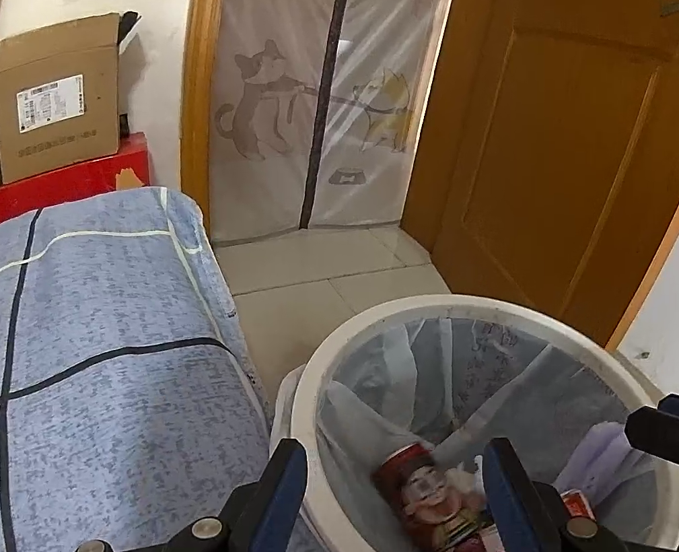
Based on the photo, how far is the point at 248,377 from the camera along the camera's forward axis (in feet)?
0.839

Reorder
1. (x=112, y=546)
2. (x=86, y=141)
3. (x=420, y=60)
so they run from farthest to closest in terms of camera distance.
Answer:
(x=420, y=60), (x=86, y=141), (x=112, y=546)

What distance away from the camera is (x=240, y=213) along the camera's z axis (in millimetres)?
1358

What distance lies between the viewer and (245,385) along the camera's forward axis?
22.8 cm

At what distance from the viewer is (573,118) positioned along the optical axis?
721mm

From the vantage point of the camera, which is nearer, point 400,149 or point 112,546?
point 112,546

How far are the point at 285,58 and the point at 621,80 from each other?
0.900m

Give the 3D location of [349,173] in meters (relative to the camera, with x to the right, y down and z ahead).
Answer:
(0.029, -0.365, 1.441)

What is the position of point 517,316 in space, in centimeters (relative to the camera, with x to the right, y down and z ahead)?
(13.7, 2.9, 29.8)

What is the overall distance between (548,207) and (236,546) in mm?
908

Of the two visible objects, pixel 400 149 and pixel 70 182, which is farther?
pixel 400 149

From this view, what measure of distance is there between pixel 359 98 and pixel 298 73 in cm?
23.2

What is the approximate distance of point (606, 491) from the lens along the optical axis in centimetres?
20.7

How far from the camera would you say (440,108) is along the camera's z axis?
129.7cm

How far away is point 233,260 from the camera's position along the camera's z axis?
4.274 ft

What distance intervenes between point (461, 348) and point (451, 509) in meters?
0.127

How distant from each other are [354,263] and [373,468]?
3.595ft

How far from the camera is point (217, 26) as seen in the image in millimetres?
773

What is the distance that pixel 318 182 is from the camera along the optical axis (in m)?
1.416

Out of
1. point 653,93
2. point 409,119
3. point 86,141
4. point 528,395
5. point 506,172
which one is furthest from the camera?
point 409,119

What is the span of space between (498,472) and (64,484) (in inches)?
7.31

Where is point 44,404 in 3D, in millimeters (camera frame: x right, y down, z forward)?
(-167, 62, 179)
